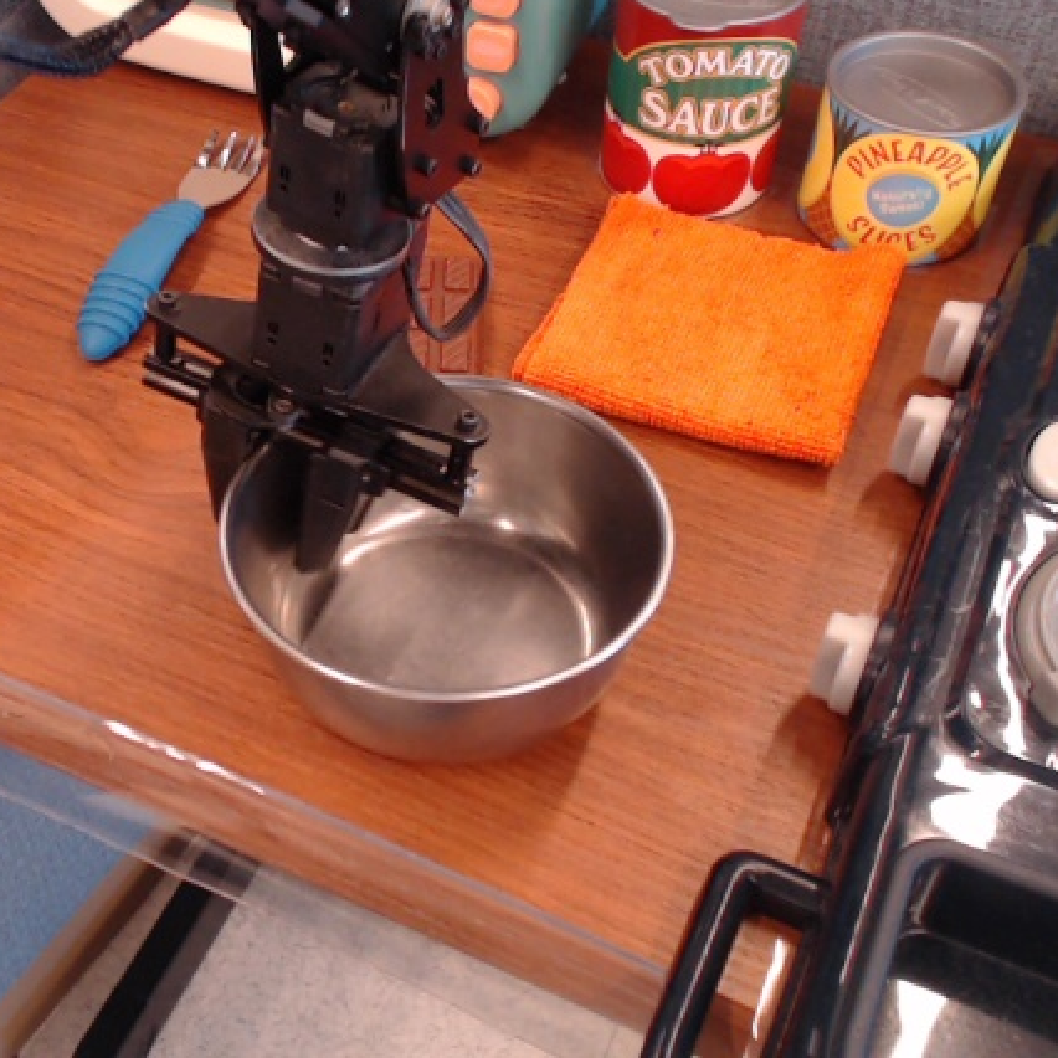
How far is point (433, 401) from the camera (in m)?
0.402
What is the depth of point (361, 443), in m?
0.408
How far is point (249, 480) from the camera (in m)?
0.442
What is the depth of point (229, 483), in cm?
43.2
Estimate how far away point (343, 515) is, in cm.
41.8
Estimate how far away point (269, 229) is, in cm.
37.3
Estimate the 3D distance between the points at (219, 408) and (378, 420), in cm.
4.4
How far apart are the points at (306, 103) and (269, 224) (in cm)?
3.4
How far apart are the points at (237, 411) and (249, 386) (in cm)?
1.0
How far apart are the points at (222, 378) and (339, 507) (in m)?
0.049
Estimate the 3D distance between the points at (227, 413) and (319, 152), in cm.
8.9
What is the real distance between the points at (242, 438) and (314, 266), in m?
0.073
